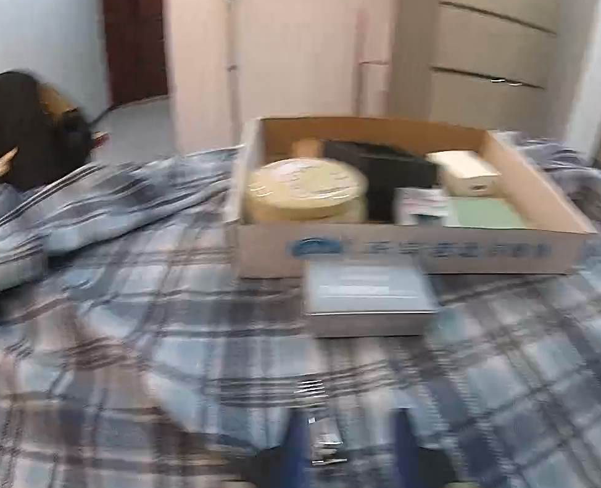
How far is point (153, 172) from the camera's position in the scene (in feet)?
1.11

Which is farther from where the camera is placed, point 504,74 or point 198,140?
point 198,140

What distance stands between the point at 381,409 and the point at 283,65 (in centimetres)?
160.6

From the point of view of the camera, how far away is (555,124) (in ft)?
4.68

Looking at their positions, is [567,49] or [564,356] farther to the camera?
[567,49]

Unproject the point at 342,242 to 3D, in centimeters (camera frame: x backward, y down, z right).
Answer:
(-20.7, -0.1, 2.3)

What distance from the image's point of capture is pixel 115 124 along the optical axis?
127.07 inches

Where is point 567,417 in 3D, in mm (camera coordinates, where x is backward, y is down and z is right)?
(-138, 81, 132)

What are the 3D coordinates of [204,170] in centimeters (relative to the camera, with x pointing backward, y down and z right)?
(-34.8, -7.1, -9.1)

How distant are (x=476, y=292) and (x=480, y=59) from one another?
1.25 metres

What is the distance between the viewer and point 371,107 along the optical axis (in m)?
1.67

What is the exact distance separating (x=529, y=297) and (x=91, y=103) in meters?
4.07

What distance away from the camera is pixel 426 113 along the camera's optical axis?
1.26m

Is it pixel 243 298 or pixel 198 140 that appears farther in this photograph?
pixel 198 140

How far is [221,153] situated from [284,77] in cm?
132.3

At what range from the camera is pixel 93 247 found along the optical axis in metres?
0.26

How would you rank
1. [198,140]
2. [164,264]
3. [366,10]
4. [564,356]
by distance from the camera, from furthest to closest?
[198,140], [366,10], [164,264], [564,356]

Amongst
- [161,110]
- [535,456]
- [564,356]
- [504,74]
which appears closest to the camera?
[535,456]

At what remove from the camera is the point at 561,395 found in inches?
5.88

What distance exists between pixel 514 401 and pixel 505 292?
8.3 centimetres

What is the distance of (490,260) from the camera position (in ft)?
0.72

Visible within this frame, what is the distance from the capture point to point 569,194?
311 millimetres

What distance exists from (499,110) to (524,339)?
53.41 inches
